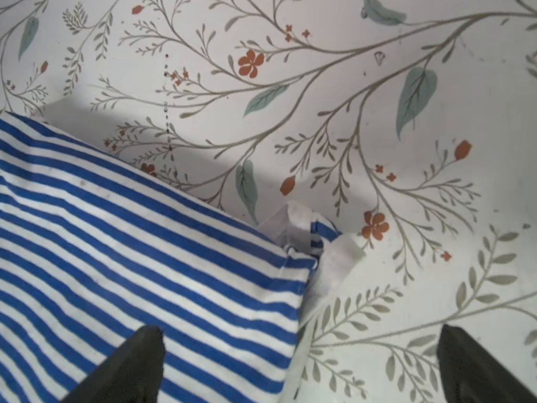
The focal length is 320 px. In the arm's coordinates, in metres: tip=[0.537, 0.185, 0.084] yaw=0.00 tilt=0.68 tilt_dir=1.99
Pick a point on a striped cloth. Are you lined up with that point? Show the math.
Striped cloth: at (88, 253)
Where the gripper would land if lowered straight down: (343, 298)
Error right in the image ≈ -0.128 m
Error up in the image ≈ 0.018 m
Image right, in the arm's axes = (cos(yaw), sin(yaw)) = (cos(0.00), sin(0.00)) = (1.000, 0.000)
Image up, in the arm's axes = (-sin(yaw), cos(yaw)) = (0.000, 1.000)
Move = error right · image right + error up · image up = -0.128 · (1.000, 0.000) + 0.018 · (0.000, 1.000) = (-0.128, 0.018) m
Target = tip + move = (0.537, 0.185) + (-0.128, 0.018) = (0.409, 0.203) m
Length of the move = √((-0.128)² + 0.018²) = 0.129 m
Lined up (within 0.02 m)? 0.129 ≥ 0.02, so no
